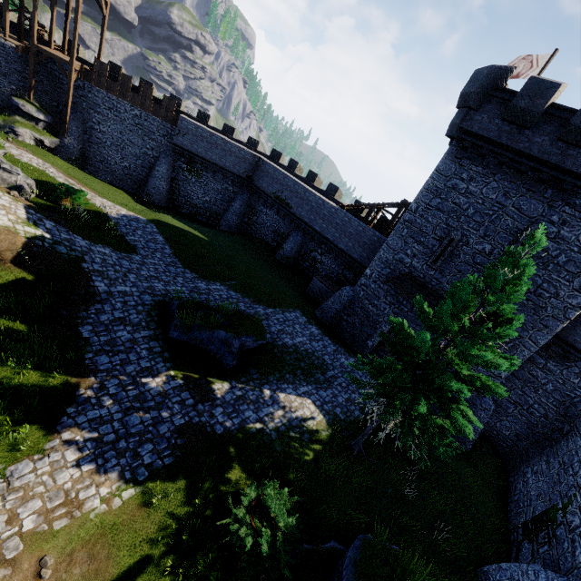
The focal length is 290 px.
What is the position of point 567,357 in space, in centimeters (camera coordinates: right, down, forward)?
(1526, 367, 1598)

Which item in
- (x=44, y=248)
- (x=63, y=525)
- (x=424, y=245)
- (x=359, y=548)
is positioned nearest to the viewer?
(x=63, y=525)

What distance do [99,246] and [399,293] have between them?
17.0 meters

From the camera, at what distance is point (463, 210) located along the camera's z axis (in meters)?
16.2

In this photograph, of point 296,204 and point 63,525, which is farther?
point 296,204

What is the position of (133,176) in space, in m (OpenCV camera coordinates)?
(-16.18, -11.77, 30.02)

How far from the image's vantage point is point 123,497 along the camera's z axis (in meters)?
7.95

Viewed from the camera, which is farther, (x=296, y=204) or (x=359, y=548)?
(x=296, y=204)

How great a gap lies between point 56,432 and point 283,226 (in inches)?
921

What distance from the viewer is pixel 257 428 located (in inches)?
451

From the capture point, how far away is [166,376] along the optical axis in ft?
37.8

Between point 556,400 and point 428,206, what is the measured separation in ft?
43.7

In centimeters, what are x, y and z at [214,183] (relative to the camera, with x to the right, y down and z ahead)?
(-798, -1123, 3058)

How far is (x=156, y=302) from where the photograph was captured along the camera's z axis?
14.2 metres

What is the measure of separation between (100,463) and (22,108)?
104ft

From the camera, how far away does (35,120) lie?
85.4 ft

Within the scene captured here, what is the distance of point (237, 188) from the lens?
3086 cm

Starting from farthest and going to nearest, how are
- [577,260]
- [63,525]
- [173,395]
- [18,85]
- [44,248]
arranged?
1. [18,85]
2. [577,260]
3. [44,248]
4. [173,395]
5. [63,525]

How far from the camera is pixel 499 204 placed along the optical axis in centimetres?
1515

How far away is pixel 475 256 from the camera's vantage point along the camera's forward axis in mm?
16000

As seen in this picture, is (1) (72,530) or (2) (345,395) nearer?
(1) (72,530)

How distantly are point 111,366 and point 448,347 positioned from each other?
481 inches

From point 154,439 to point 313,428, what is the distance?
6561mm
